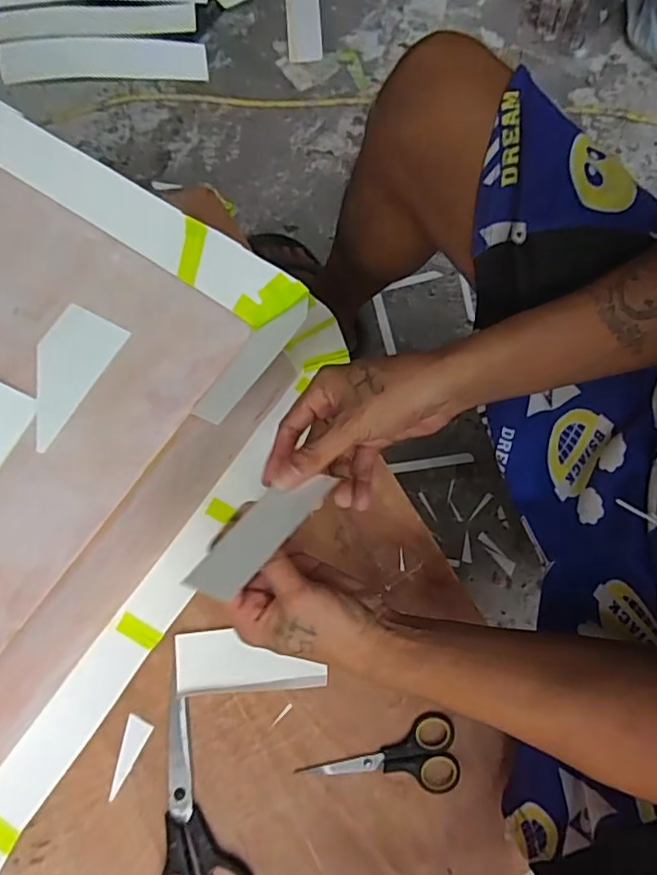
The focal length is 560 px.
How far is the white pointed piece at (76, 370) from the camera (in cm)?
44.0
